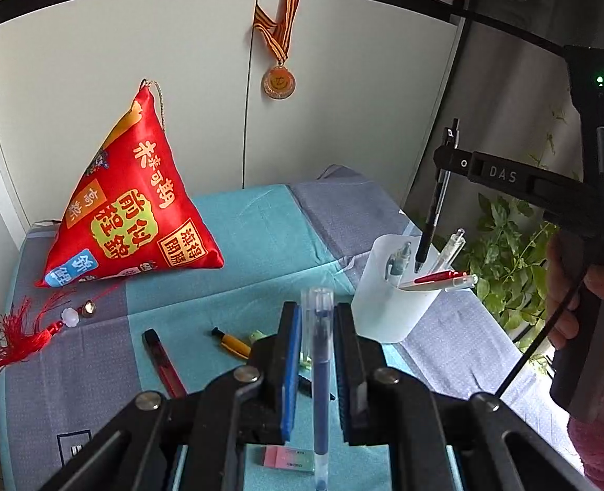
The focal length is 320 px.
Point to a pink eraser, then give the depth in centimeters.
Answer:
[286,458], 21.5 centimeters

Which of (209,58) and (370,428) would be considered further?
(209,58)

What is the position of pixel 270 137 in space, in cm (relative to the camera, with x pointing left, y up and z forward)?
(6.9, 22.8, 65.0)

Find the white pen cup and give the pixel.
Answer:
[390, 296]

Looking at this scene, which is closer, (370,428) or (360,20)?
(370,428)

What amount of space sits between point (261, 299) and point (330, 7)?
21.15 inches

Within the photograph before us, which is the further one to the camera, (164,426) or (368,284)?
(368,284)

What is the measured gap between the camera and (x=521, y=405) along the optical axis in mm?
259

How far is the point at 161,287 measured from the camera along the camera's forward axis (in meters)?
0.328

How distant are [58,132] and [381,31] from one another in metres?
0.677

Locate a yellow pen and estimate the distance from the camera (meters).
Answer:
(231, 343), 0.289 meters

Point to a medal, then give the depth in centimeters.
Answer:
(279, 81), 55.0 centimeters

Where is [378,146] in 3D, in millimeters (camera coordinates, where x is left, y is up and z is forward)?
(-197, 256, 794)

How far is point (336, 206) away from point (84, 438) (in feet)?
1.427

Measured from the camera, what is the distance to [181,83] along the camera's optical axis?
49.0cm

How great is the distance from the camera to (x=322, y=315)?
123 mm

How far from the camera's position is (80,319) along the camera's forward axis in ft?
0.911

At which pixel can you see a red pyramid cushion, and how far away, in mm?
[131,209], 263 mm

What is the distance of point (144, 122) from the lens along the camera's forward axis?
265 millimetres

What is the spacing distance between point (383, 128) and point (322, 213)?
426 millimetres

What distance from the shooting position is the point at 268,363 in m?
0.091

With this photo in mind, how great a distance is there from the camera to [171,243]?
303 mm

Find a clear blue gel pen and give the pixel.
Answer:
(321, 388)
